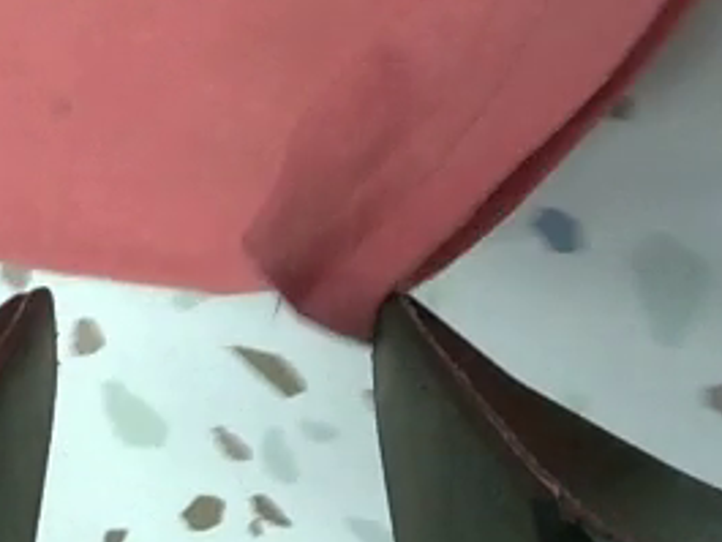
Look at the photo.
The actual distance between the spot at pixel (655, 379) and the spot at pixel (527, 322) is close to 25 mm.
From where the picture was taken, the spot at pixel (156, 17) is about 217 mm away.
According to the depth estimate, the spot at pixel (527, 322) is 212 mm from the camera.
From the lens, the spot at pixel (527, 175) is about 195 mm away.
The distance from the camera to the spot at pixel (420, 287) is 219 mm.
